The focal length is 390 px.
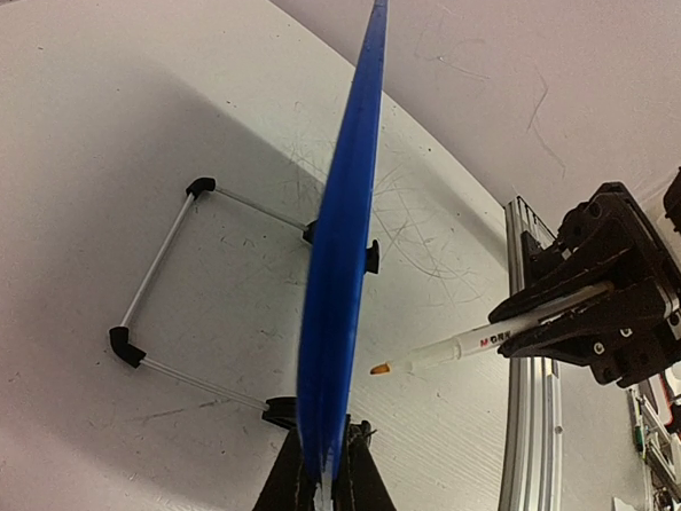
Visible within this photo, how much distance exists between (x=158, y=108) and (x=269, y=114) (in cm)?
13.2

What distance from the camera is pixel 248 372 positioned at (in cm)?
23.8

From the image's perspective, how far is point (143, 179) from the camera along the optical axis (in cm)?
26.3

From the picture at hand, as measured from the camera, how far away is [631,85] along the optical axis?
51.5 cm

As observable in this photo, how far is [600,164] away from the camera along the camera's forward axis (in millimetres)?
622

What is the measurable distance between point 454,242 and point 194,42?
416 millimetres

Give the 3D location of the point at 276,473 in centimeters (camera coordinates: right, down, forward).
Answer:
(-1.3, 4.5, 7.1)

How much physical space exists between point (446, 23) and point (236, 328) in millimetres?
603

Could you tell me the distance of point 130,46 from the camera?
32.8 centimetres

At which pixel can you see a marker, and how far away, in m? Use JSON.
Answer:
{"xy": [475, 343], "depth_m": 0.145}

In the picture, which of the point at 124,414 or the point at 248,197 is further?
the point at 248,197

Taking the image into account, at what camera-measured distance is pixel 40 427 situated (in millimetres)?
144

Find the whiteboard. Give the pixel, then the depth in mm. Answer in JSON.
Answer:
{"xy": [245, 295], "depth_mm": 269}

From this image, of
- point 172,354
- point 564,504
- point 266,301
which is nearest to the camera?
point 172,354

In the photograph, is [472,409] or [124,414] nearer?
[124,414]

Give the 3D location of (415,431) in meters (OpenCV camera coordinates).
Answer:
(0.062, 0.144, 0.294)

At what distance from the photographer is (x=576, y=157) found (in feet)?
2.074

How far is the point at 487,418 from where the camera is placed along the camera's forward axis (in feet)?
1.170

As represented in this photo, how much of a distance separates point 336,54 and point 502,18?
30.1 centimetres
